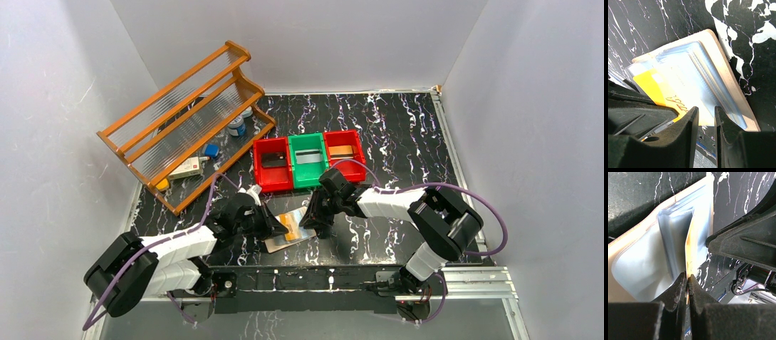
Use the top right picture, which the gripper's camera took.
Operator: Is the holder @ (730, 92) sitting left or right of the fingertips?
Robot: right
